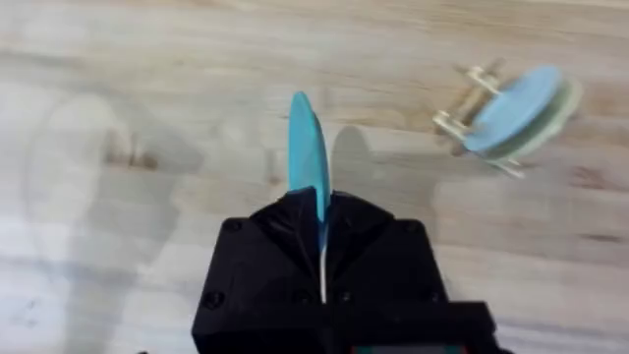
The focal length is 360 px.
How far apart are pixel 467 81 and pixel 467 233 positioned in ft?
0.628

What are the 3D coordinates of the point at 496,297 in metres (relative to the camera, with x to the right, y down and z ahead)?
(0.218, 0.154, 0.441)

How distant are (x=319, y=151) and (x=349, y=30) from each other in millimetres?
324

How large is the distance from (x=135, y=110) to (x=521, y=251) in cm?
53.2

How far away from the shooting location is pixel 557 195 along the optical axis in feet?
1.441

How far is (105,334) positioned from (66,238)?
141 millimetres

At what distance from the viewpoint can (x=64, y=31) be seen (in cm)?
50.2

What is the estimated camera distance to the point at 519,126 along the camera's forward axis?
0.335 metres

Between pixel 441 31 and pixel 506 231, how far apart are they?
0.263 meters

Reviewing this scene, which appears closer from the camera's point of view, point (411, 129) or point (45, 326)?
point (411, 129)

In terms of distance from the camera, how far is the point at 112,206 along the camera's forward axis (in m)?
0.486

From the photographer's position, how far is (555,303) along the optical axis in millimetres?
435

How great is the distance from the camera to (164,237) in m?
0.478

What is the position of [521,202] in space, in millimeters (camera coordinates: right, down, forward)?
(250, 37, 443)

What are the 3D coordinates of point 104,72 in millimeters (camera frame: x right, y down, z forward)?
(-295, -137, 495)

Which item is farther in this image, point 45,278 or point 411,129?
point 45,278

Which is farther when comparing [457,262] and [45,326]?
[45,326]

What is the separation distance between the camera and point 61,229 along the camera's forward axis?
1.610 feet

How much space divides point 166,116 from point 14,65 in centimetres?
23.8

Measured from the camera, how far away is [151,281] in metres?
0.477

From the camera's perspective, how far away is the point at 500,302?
0.440 metres
